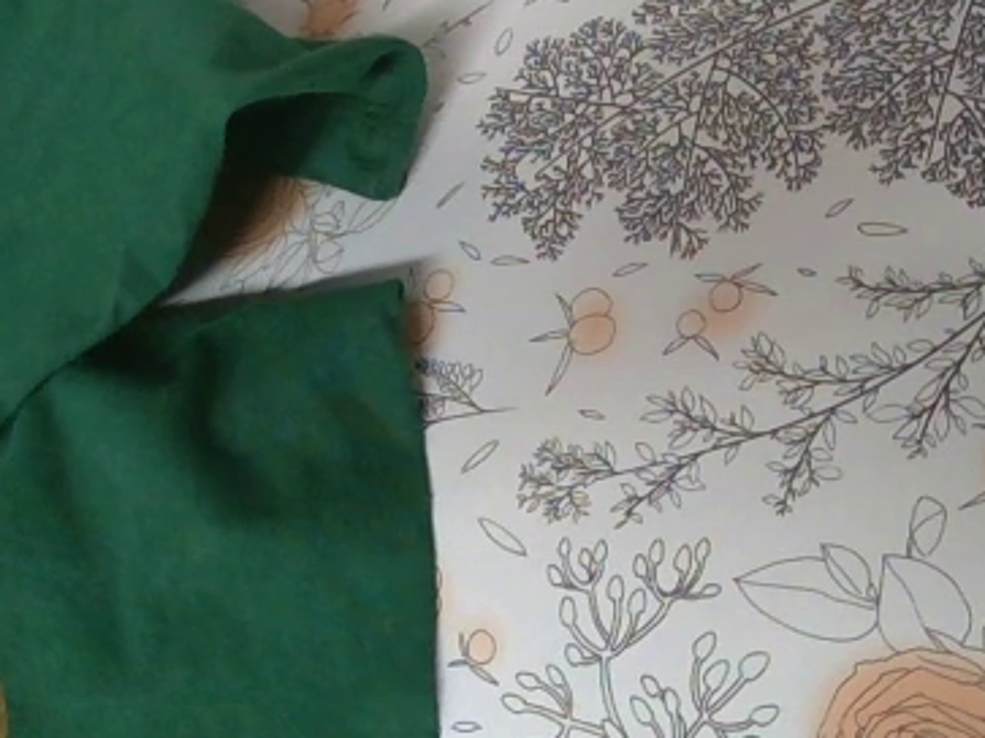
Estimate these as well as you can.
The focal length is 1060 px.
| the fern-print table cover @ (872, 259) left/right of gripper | right |
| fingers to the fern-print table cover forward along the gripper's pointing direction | 0.116 meters |
